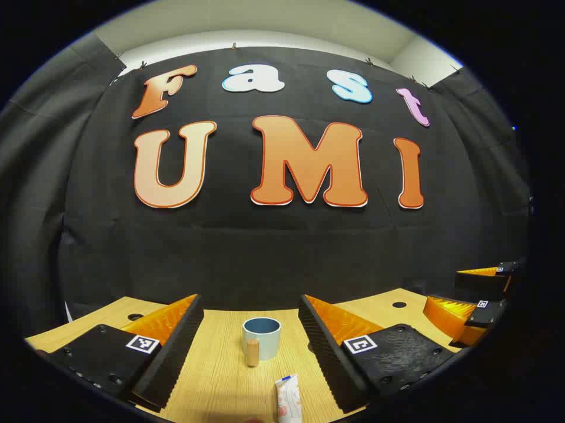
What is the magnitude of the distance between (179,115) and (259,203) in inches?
19.97

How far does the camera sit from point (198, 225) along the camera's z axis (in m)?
0.56

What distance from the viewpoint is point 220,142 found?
0.57 metres

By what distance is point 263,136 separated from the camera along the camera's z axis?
588mm

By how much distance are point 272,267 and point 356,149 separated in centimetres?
56.5

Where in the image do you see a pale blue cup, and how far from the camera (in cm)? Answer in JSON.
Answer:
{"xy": [262, 337], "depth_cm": 30.5}

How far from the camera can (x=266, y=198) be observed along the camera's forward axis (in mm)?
577

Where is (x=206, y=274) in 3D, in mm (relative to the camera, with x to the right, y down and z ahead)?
(-246, 241, 561)

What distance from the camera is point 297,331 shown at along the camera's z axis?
0.43m

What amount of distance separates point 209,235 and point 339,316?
1.763ft

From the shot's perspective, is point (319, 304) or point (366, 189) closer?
point (319, 304)

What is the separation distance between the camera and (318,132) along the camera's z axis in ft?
2.06

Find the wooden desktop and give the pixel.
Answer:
[219,376]

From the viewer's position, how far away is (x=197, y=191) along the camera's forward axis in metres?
0.56

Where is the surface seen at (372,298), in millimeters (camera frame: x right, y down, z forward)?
(381, 387, 625)

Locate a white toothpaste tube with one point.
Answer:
[288, 399]

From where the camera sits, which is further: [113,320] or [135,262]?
[135,262]

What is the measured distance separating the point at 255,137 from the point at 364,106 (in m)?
0.55

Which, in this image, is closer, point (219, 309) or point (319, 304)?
point (319, 304)

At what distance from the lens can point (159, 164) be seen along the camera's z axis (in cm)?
54.5
